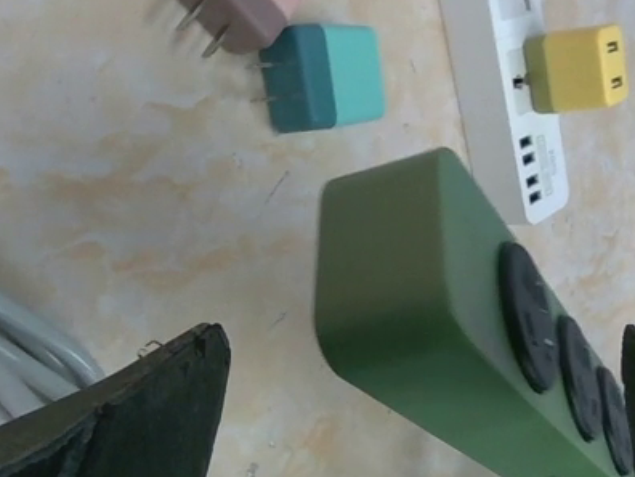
Question: If someone looked at this image through the back of the sheet, on which side of the teal plug at (323, 63) would they see the yellow plug at (578, 68), left or right?
Answer: left

Question: If a robot asked for the item further right, in the camera's view, chose wrongly, which did it take, the yellow plug at (578, 68) or the teal plug at (323, 63)?
Answer: the teal plug

